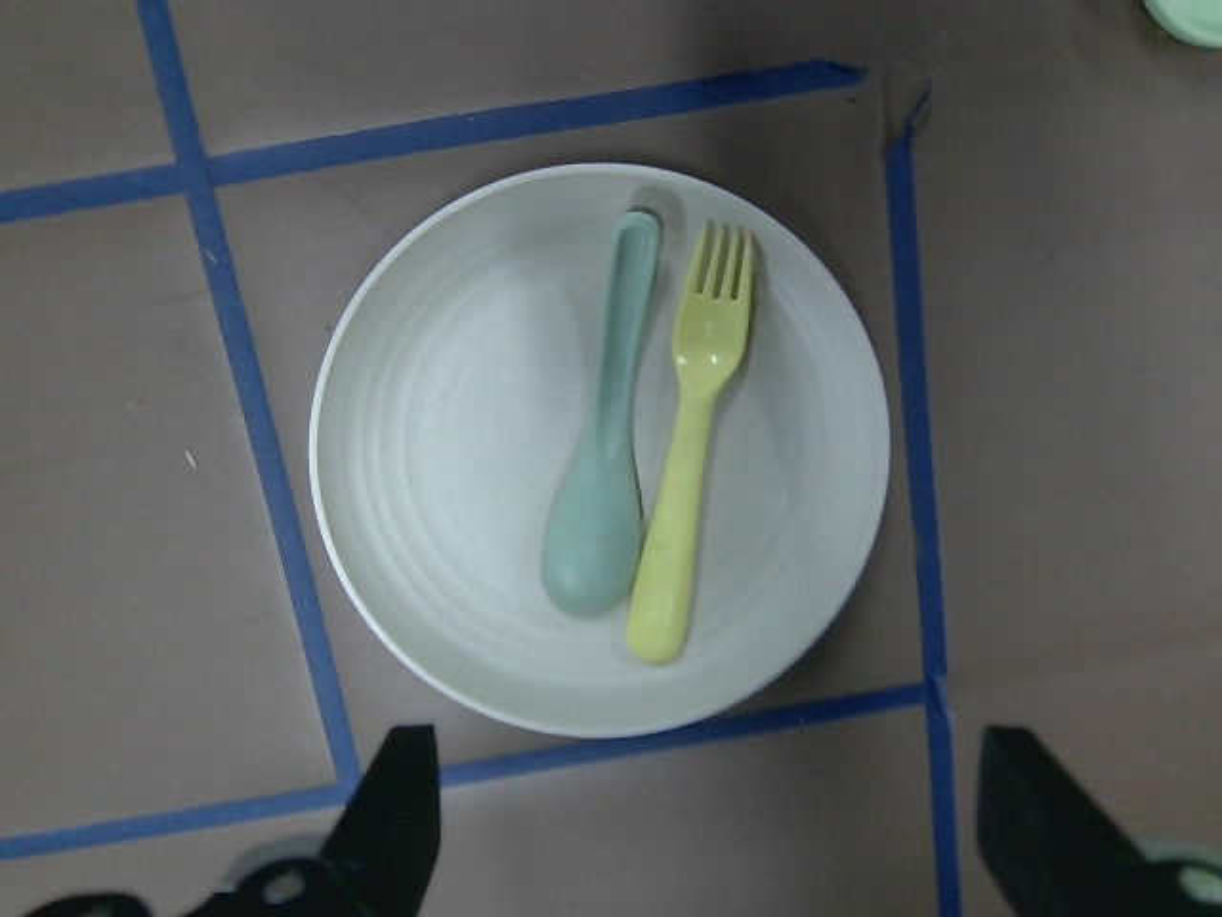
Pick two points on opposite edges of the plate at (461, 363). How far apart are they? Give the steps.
Physical span ≈ 21.0 cm
Opposite edges: (310, 450), (888, 450)
Span in pixels = 888 - 310 = 578 px
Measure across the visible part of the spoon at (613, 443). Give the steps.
Physical span ≈ 14.5 cm
Opposite edges: (576, 613), (660, 237)
Span in pixels = sqrt((660 - 576)^2 + (613 - 237)^2) = 385 px
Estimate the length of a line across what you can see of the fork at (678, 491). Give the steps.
Physical span ≈ 16.3 cm
Opposite edges: (645, 659), (731, 229)
Span in pixels = sqrt((731 - 645)^2 + (659 - 229)^2) = 439 px
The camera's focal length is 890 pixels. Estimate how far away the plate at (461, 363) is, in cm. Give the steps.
Depth = focal length * physical span / span in pixels = 890 * 21.0 / 578 = 32.3 cm
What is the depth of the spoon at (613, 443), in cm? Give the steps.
Depth = focal length * physical span / span in pixels = 890 * 14.5 / 385 = 33.5 cm
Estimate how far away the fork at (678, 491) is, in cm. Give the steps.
Depth = focal length * physical span / span in pixels = 890 * 16.3 / 439 = 33.0 cm
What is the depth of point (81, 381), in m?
0.313
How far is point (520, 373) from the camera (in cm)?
32.4
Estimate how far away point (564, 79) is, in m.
0.302
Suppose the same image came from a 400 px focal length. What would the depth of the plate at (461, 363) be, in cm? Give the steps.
Depth = focal length * physical span / span in pixels = 400 * 21.0 / 578 = 14.5 cm
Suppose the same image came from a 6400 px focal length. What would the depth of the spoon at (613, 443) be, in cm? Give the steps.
Depth = focal length * physical span / span in pixels = 6400 * 14.5 / 385 = 241.0 cm
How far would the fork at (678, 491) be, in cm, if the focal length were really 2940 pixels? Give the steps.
Depth = focal length * physical span / span in pixels = 2940 * 16.3 / 439 = 109.2 cm
